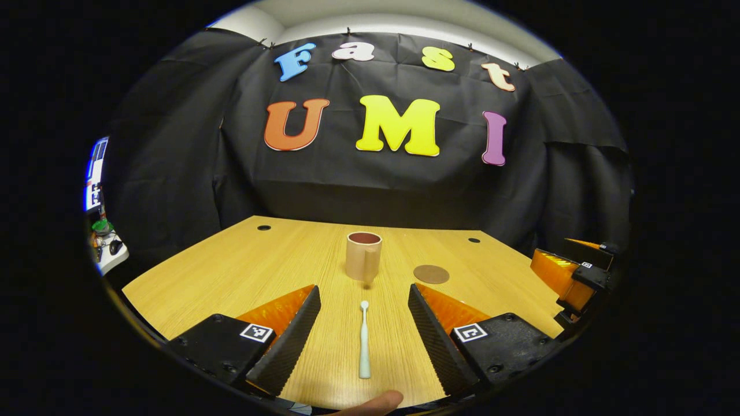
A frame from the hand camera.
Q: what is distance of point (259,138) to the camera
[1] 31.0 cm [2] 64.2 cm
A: 2
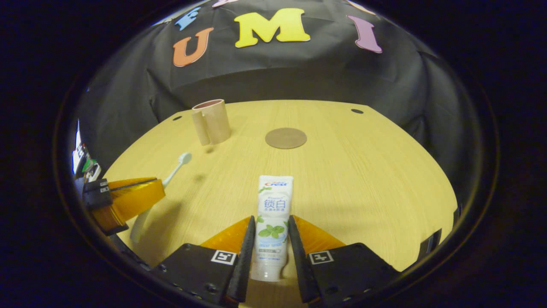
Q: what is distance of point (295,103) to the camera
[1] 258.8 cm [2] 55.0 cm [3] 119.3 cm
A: 2
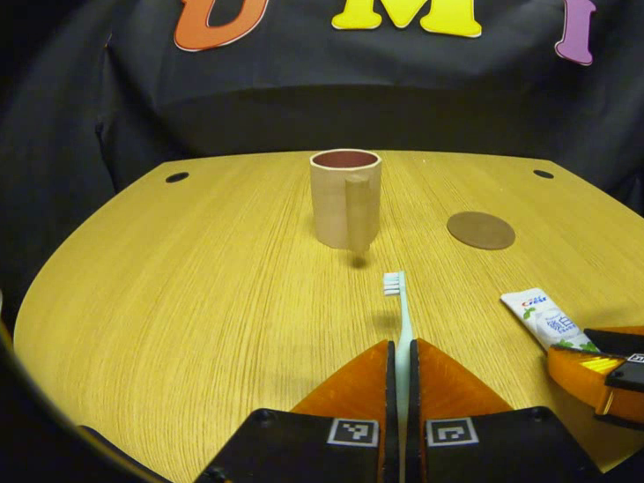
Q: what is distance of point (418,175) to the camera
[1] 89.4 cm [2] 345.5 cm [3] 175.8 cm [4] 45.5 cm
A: 4
